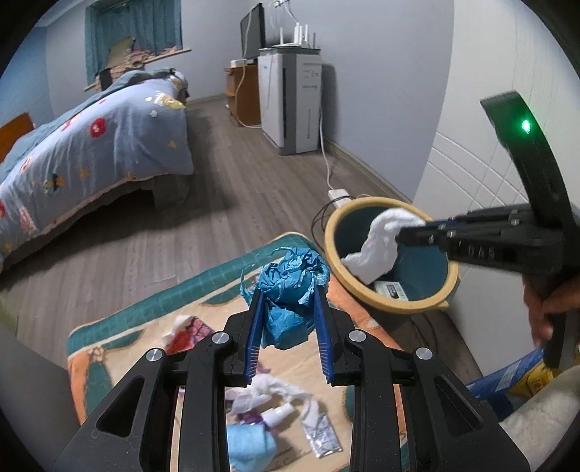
Is point column 148, row 253 nearer the camera than point column 441, row 173, or is it the reverse?
Answer: point column 441, row 173
Say the depth of point column 208, row 69. (Unit: cm) Just the number.
Answer: 229
Could you estimate how far point column 418, row 179 is from the camera? (Unit: cm) Just the number.
Answer: 70
depth check: point column 315, row 282 vs point column 335, row 328, which is farther
Answer: point column 315, row 282
Distance, point column 418, row 179 to point column 315, row 282? (Unit: cm) Just the number.
Answer: 77
I'd like the distance from the camera to point column 222, row 373. (Unit: cm) Just the number.
Answer: 6
